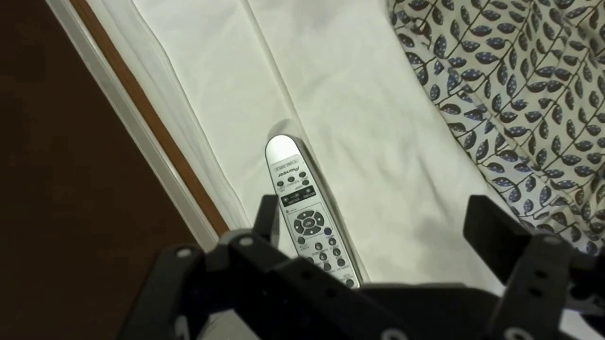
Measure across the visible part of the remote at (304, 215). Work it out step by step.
True size ≈ 4.7 cm
Edges: (286, 223), (331, 205)
Size in pixels = √((331 - 286)² + (223 - 205)²) = 48 px
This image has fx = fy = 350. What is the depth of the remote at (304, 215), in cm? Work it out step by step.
Distance from the camera = focal length · true size / size in pixels = 350 · 4.7 / 48 = 34.3 cm
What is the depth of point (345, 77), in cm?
34.3
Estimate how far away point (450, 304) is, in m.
0.089
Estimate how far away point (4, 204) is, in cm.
118.4
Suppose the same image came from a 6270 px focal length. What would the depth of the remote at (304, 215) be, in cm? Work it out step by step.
Distance from the camera = focal length · true size / size in pixels = 6270 · 4.7 / 48 = 613.9 cm
